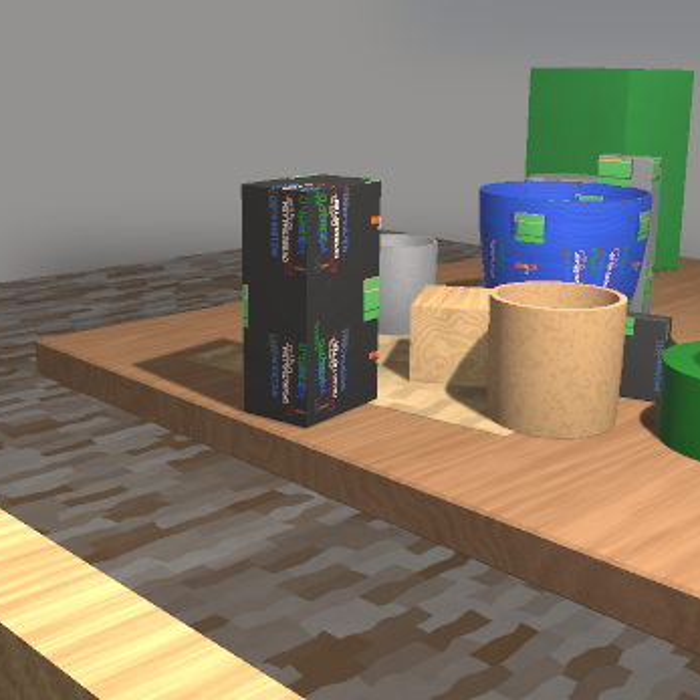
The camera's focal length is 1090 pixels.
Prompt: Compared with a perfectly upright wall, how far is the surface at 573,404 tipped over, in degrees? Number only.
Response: 2

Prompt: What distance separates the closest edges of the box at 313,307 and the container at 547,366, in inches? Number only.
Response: 2.8

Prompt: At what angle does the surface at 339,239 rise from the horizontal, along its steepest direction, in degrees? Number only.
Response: 90

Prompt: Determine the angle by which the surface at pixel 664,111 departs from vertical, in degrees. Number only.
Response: 0

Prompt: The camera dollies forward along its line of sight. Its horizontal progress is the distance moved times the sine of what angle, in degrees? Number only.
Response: 75

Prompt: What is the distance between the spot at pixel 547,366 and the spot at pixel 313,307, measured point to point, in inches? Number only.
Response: 5.6

